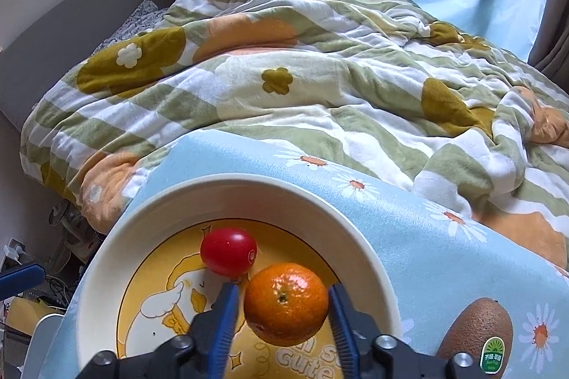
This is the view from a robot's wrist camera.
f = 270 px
From the camera's view, the kiwi is not on which side of the mandarin at (x=286, y=302): right or left? -> Left.
After releasing the kiwi, which way in the camera image should the wrist move to get to the mandarin at (x=286, y=302), left or right? -> Left.
Adding atmospheric haze in post, where far objects fade toward gray, which of the red cherry tomato at (x=228, y=252) or the mandarin at (x=286, y=302) would keep more of its original color? -> The mandarin.
